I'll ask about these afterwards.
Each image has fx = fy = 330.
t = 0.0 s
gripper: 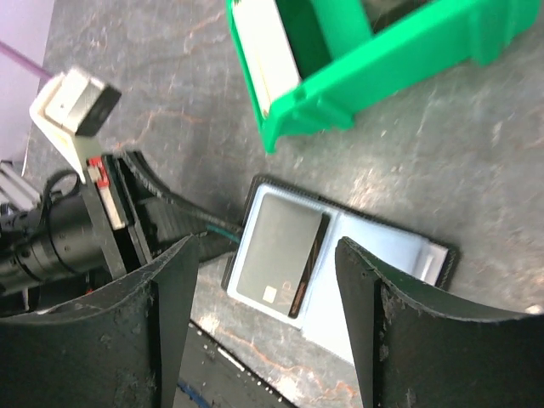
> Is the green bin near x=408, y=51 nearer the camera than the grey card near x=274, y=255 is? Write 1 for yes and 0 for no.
1
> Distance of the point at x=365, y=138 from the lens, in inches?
9.3 inches
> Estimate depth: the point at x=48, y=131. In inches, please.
8.3 inches
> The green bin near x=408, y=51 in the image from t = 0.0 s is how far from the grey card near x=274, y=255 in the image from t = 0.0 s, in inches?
6.4 inches
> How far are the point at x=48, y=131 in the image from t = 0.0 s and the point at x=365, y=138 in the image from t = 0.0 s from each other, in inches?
8.3 inches
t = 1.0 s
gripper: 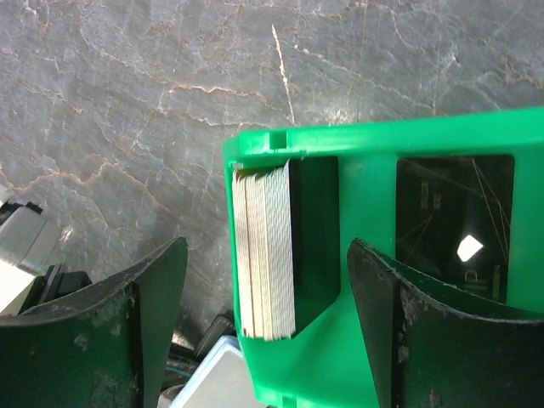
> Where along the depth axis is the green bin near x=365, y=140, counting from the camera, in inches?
4.5 inches
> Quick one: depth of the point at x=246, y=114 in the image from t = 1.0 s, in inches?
8.6 inches
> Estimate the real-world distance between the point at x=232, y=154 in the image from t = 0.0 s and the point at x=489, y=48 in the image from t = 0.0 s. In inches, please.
7.8 inches
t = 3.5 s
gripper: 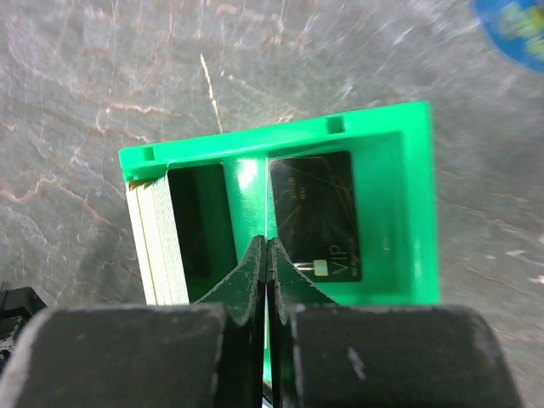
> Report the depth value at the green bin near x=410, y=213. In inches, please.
5.2 inches
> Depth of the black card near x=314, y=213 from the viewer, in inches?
7.6 inches
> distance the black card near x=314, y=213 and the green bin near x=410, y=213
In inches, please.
2.7 inches
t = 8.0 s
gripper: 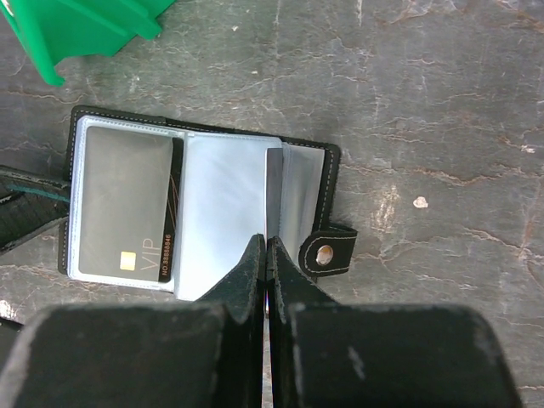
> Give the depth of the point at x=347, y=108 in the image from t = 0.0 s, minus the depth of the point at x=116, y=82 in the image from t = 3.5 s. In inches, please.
-1.5 inches
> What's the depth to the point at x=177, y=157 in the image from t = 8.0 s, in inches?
7.5 inches
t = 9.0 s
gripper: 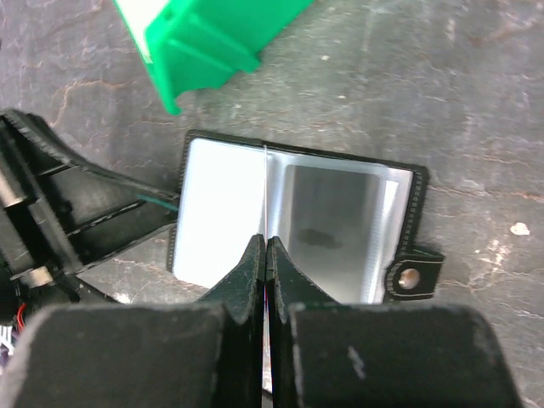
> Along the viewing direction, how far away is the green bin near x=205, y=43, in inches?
6.5 inches
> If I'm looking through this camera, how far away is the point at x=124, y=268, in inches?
11.2 inches
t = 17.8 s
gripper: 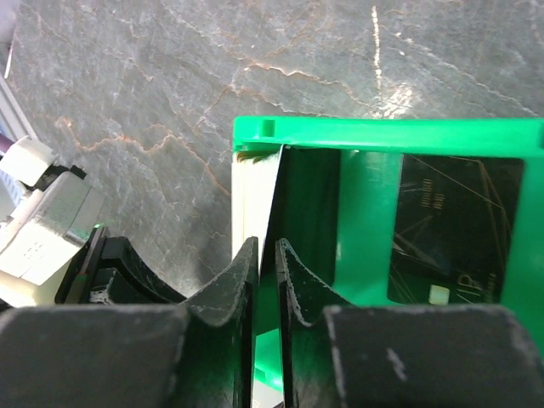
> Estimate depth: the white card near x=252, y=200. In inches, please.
5.9 inches
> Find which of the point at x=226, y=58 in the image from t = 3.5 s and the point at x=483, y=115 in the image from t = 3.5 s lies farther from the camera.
the point at x=226, y=58 in the image from t = 3.5 s
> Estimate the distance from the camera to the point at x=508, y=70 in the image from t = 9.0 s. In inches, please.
6.2 inches
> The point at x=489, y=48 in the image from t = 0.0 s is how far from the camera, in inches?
6.8 inches
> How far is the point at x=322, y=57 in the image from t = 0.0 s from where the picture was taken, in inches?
9.3 inches
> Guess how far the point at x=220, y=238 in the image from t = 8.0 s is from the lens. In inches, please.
7.3 inches
